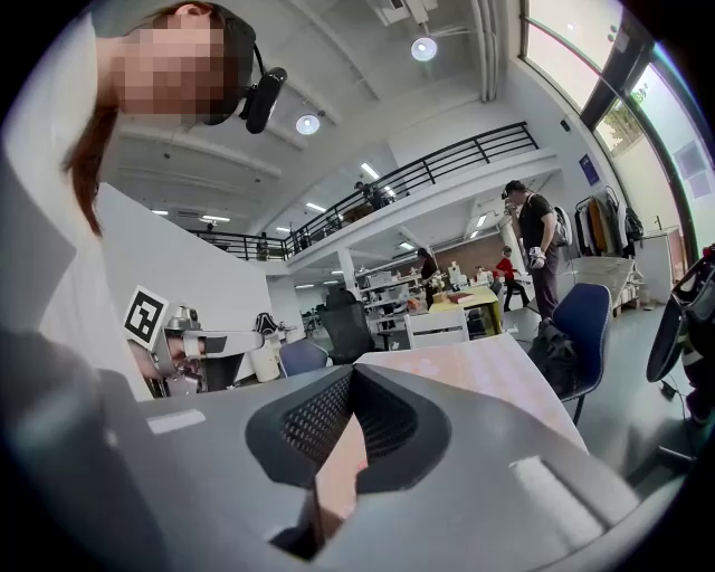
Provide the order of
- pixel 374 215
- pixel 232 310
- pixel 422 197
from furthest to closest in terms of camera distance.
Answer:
pixel 374 215 → pixel 422 197 → pixel 232 310

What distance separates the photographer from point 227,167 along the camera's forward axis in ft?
13.393

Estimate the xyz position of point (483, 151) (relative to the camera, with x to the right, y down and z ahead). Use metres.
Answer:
(2.659, -2.765, 2.505)

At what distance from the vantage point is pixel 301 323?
21.508 ft

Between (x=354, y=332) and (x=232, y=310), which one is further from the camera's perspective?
(x=232, y=310)

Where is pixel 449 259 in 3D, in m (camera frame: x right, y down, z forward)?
(4.086, -1.012, 6.836)

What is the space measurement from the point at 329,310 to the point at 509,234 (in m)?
6.897

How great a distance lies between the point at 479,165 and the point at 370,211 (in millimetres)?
2907

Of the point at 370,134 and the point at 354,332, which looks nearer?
the point at 354,332

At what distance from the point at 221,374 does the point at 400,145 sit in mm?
5220

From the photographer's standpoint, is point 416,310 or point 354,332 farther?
point 416,310

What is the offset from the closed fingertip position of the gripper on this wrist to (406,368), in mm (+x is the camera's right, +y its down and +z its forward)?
(198, 278, 492)

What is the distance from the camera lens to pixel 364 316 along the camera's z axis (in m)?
1.834

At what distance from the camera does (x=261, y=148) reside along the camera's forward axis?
4.154 m

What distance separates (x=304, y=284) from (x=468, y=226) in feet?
21.734

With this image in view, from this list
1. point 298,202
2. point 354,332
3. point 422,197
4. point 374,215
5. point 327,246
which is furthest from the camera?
point 298,202

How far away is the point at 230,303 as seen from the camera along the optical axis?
257.6 centimetres

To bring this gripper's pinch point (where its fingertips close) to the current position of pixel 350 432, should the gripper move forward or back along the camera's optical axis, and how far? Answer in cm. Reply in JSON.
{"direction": "forward", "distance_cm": 22.6}

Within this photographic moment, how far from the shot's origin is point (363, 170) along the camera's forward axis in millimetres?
5435

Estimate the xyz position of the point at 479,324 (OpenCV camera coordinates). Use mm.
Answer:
(1363, 463, 1600)

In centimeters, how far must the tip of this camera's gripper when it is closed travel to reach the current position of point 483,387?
46.9

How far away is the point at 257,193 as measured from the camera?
587.0 centimetres

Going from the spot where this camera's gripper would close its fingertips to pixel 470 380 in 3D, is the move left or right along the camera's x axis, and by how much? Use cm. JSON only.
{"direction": "right", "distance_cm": 33.4}

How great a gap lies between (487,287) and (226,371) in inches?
91.92

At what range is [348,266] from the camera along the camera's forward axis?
424.2cm

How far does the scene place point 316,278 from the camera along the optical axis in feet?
23.468

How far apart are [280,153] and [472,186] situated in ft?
19.043
